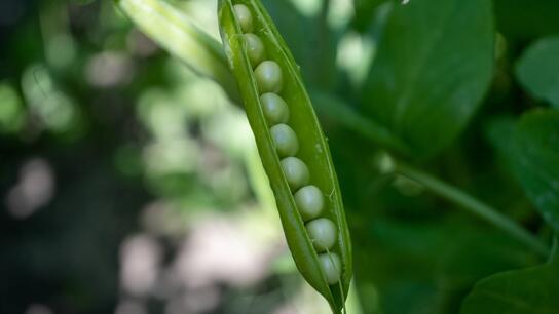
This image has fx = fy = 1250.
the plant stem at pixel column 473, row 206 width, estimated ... 0.2 inches
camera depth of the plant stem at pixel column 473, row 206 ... 14.8 inches
